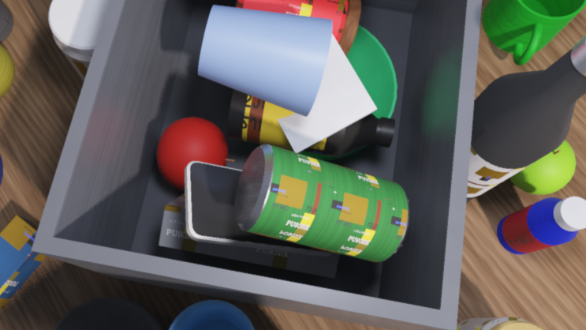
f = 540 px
measured depth of the can at (320, 204) (centimetres) = 38.2
Distance (the can at (320, 204), the bottle at (535, 109)) (centimetres) = 18.1
distance camera to the bottle at (535, 109) (centimetres) = 41.5
range to the point at (169, 146) (centimetres) = 54.7
